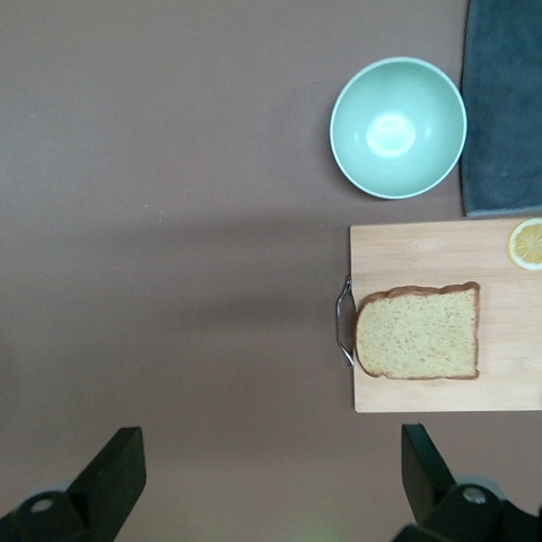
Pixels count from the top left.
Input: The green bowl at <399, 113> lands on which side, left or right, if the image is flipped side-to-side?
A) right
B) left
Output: B
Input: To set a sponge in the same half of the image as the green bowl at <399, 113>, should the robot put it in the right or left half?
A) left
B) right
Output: B
